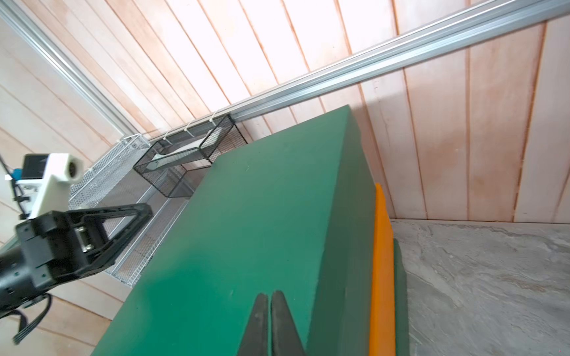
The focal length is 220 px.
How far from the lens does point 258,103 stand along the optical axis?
462 millimetres

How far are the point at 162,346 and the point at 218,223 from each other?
0.10 m

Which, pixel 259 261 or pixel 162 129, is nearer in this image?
pixel 259 261

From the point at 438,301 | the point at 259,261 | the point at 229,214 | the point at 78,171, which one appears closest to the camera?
the point at 259,261

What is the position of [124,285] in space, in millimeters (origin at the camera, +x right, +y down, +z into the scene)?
(-518, 323, 678)

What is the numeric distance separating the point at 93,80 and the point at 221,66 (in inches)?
18.60

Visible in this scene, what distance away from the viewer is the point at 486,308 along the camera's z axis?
38.3cm

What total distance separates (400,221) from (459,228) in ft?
0.35

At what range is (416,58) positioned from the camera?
1.000 feet

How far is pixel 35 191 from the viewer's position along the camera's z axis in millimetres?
240

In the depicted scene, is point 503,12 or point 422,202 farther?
point 422,202

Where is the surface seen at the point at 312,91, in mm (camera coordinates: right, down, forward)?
(46, -142, 393)

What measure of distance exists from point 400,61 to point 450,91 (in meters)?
0.11

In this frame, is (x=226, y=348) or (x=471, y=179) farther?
(x=471, y=179)

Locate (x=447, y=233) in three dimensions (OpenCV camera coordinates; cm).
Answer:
(33.4, 10.8, 48.1)

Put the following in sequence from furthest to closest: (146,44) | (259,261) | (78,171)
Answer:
(146,44)
(78,171)
(259,261)

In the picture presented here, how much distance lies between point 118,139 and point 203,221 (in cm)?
65.5

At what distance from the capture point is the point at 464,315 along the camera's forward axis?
0.39 meters

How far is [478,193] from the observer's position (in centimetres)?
45.5

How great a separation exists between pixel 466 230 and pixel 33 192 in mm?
702

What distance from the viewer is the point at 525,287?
0.38m

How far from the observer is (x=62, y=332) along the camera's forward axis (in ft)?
1.83

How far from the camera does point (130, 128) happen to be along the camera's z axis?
707 mm
